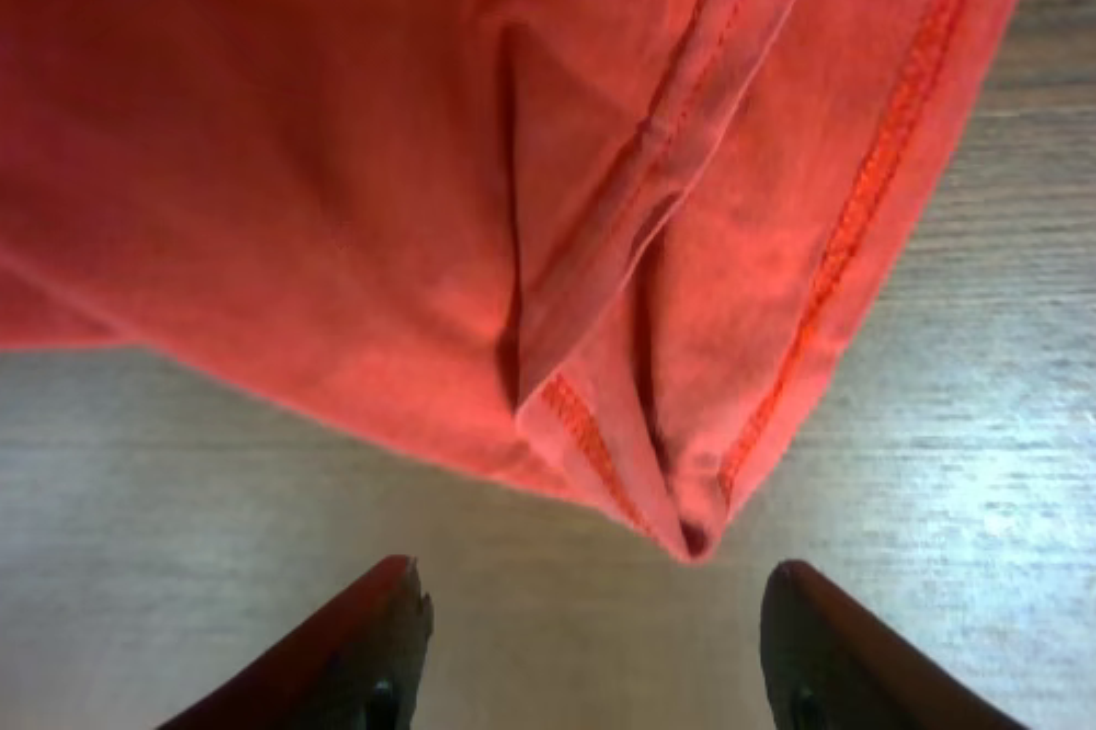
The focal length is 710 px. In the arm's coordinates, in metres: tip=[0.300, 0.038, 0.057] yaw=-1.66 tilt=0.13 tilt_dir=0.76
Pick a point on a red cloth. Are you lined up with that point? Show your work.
Red cloth: at (489, 189)
Where the gripper would land: (618, 413)
Offset right in the picture ≈ -0.026 m
Offset up in the picture ≈ 0.044 m
Picture right, in the arm's axes = (cos(yaw), sin(yaw)) = (cos(-1.66), sin(-1.66)) = (-0.089, -0.996)
Picture up, in the arm's axes = (-sin(yaw), cos(yaw)) = (0.996, -0.089)
Move = offset right * picture right + offset up * picture up = -0.026 * (-0.089, -0.996) + 0.044 * (0.996, -0.089) = (0.046, 0.022) m
New position = tip + move = (0.300, 0.038) + (0.046, 0.022) = (0.346, 0.060) m
Length of the move = sqrt(0.046^2 + 0.022^2) = 0.051 m
Lined up (within 0.02 m)? 0.051 >= 0.02, so no
